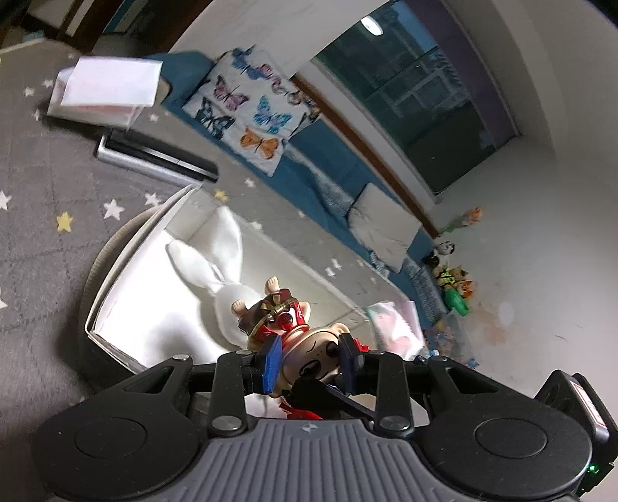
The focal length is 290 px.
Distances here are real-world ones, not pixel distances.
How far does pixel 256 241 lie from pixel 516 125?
142.03 inches

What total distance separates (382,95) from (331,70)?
1.798ft

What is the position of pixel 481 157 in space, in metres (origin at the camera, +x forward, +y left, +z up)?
(2.717, -1.967, 1.330)

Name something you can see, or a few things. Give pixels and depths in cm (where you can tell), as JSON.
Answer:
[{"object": "white plush rabbit", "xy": [216, 263], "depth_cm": 27.5}, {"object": "tissue box", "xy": [104, 89], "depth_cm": 21.4}, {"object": "red-robed doll", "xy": [294, 328], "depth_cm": 16.4}, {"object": "grey star-patterned cloth", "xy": [46, 185]}, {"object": "open white box", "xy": [128, 247], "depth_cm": 16.5}, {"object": "pink-and-white packet", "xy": [394, 324], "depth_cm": 48.8}]

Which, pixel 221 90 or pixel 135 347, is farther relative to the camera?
pixel 221 90

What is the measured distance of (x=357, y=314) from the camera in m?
0.38

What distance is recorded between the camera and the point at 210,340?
0.26m

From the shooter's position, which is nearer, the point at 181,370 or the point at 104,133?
the point at 181,370

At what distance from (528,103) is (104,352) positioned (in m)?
3.31

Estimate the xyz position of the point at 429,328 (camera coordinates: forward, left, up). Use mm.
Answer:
(2009, -891, -421)

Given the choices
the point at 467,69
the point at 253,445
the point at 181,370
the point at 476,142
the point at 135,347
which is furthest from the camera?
the point at 476,142

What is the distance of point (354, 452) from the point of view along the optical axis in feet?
0.17

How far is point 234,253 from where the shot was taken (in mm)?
277

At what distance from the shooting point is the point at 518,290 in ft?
6.20

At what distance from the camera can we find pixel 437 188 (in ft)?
9.81

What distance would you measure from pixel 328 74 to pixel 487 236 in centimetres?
201.0

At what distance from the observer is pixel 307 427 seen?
0.06 metres

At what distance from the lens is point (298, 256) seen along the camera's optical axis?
493 millimetres
